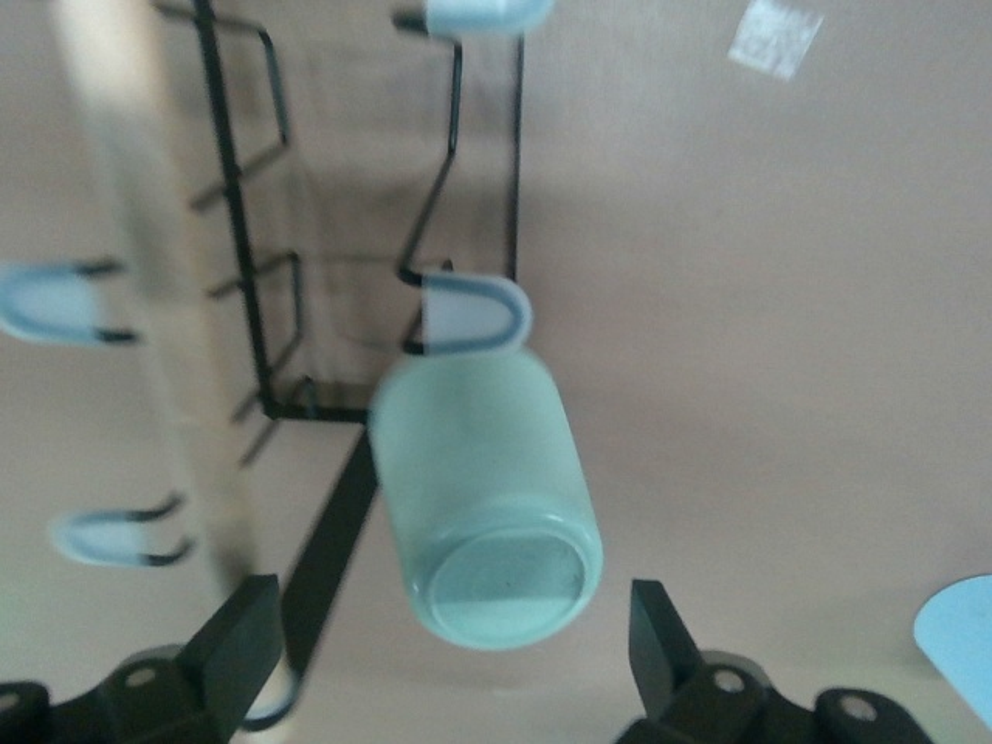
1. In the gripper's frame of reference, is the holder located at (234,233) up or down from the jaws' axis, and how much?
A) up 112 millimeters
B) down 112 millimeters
A) up 112 millimeters
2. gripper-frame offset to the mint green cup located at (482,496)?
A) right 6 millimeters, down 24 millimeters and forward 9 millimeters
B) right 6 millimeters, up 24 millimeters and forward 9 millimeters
B) right 6 millimeters, up 24 millimeters and forward 9 millimeters
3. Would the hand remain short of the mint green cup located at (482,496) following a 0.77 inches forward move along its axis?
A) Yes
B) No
B) No
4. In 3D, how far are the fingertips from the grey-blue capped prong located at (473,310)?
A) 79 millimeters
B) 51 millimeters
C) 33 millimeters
A) 79 millimeters
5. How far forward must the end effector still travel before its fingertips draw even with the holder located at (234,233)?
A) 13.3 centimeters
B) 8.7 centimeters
A) 13.3 centimeters
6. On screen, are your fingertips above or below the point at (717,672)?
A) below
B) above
B) above
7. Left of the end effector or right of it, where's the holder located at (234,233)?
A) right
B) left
B) left
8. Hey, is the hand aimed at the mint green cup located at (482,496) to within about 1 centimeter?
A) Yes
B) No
B) No
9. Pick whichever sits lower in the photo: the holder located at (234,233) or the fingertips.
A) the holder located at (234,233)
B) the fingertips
B) the fingertips
